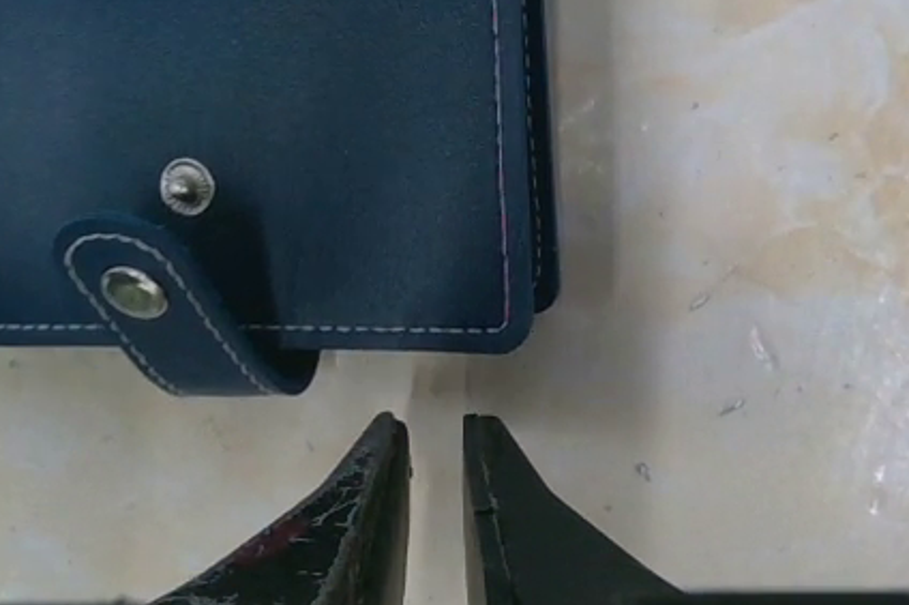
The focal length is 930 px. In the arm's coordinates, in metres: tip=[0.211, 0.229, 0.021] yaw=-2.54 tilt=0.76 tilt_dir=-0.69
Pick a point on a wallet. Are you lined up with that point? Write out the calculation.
Wallet: at (213, 26)
Going straight down, the gripper lands at: (452, 416)
Offset right in the picture ≈ -0.031 m
Offset up in the picture ≈ 0.061 m
Picture right, in the arm's axes = (cos(yaw), sin(yaw)) = (cos(-2.54), sin(-2.54)) = (-0.824, -0.566)
Picture up, in the arm's axes = (-sin(yaw), cos(yaw)) = (0.566, -0.824)
Move = offset right × picture right + offset up × picture up = -0.031 × (-0.824, -0.566) + 0.061 × (0.566, -0.824) = (0.060, -0.033) m
Target = tip + move = (0.211, 0.229) + (0.060, -0.033) = (0.271, 0.196) m
Distance to move = √(0.060² + (-0.033)²) = 0.068 m
Lined up (within 0.02 m)? 0.068 ≥ 0.02, so no
